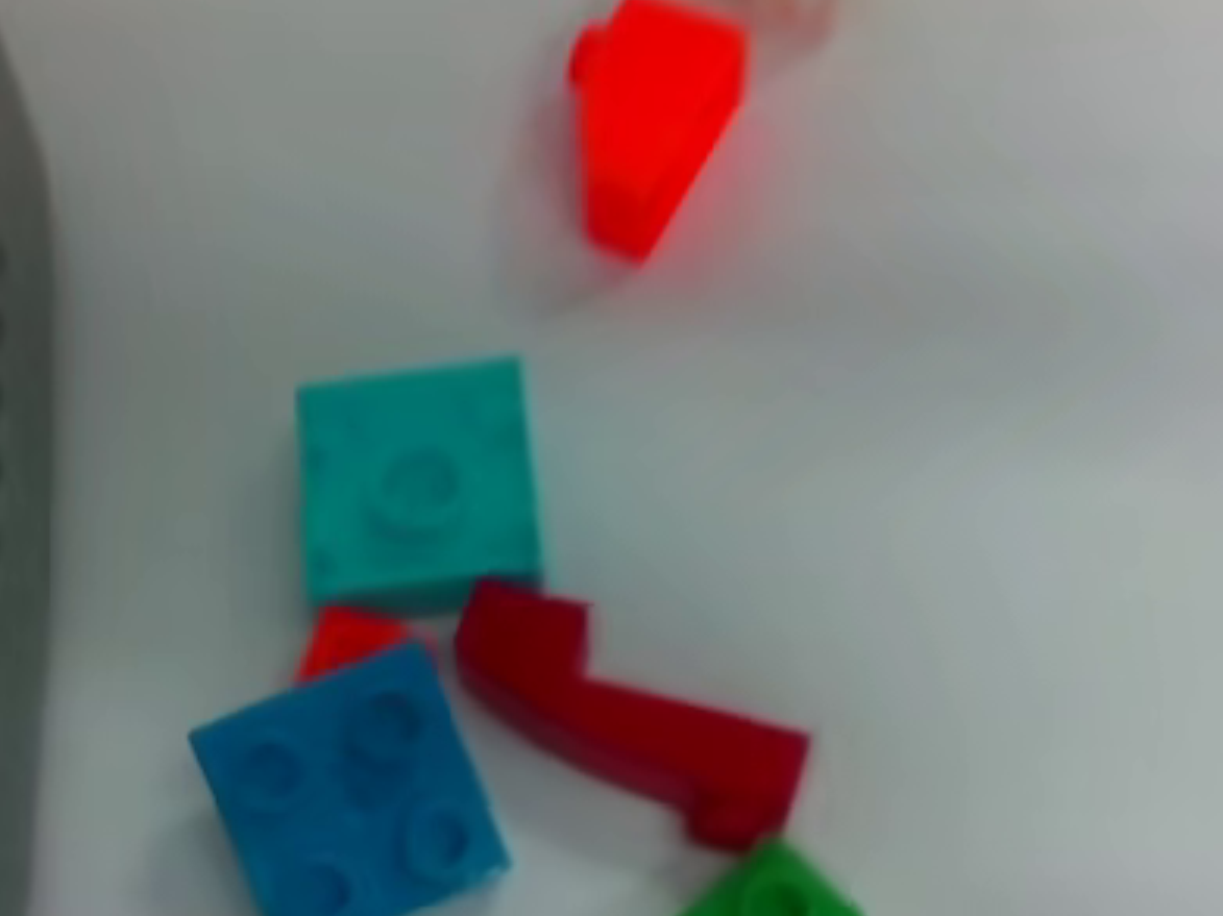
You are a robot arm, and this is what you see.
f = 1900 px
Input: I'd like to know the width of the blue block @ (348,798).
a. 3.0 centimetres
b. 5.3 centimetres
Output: a
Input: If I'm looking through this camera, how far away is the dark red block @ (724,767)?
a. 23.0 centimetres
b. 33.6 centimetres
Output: a
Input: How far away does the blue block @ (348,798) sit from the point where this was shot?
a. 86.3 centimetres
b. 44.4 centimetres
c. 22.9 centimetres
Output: c
